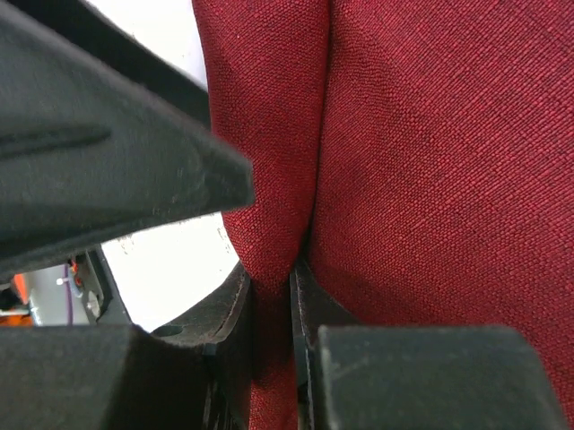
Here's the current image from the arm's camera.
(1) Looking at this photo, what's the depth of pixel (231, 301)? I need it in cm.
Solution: 9.4 cm
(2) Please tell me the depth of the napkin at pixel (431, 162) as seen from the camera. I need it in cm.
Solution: 10.1 cm
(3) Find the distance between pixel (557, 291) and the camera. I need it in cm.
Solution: 8.6 cm
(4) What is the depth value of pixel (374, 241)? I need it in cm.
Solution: 11.8 cm
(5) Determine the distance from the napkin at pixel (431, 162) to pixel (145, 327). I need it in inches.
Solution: 11.2 in
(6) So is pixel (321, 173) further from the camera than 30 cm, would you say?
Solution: no
